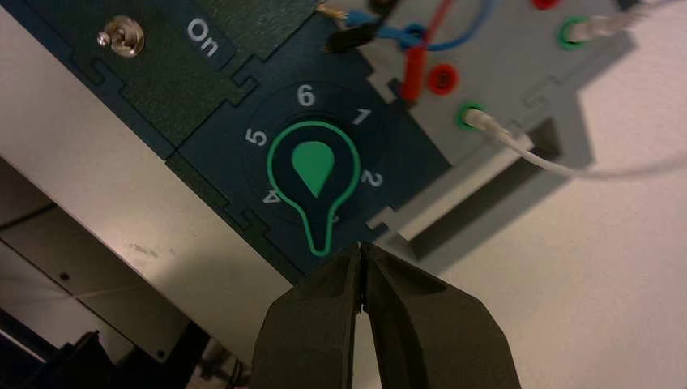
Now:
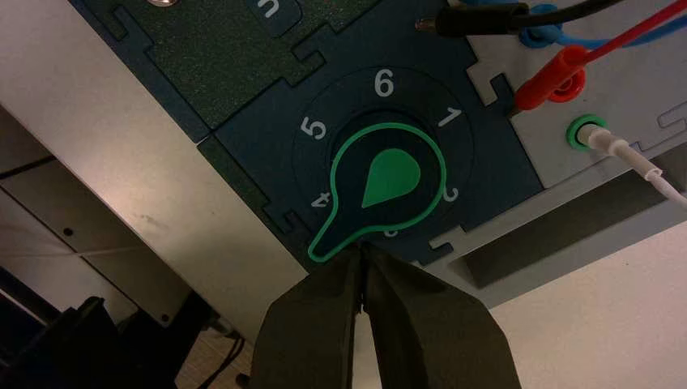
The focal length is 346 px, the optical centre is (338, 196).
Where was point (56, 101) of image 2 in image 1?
[50, 149]
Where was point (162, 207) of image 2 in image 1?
[148, 234]
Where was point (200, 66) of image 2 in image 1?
[162, 98]
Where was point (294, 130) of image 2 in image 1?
[241, 140]
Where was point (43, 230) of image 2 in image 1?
[40, 276]
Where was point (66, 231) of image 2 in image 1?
[62, 276]
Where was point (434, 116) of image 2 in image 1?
[349, 116]
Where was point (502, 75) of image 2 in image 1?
[395, 79]
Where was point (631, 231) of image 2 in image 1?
[530, 194]
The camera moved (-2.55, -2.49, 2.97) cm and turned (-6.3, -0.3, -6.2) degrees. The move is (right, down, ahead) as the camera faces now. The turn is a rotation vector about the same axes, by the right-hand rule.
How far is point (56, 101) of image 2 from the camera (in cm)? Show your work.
In image 1: (50, 149)
Lens distortion: small
Without the rotation = (50, 149) rotated by (6.3, 0.3, 6.2) degrees = (54, 78)
Parallax in y = 78 - 101 = -23 px
Pixels from centre = 78 - 196 = -118 px
Depth = (focal length * move down - pixels from centre * move ahead) / parallax = (346 * (-2.49) - (-118) * 2.97) / (-23) = (-861.54 - (-350.46)) / (-23) = -511.08 / (-23) = 22.2 cm
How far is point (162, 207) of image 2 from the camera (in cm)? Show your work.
In image 1: (148, 234)
Lens distortion: small
Without the rotation = (148, 234) rotated by (6.3, 0.3, 6.2) degrees = (150, 175)
Parallax in y = 175 - 207 = -32 px
Pixels from centre = 175 - 196 = -21 px
Depth = (focal length * move down - pixels from centre * move ahead) / parallax = (346 * (-2.49) - (-21) * 2.97) / (-32) = (-861.54 - (-62.37)) / (-32) = -799.17 / (-32) = 25.0 cm
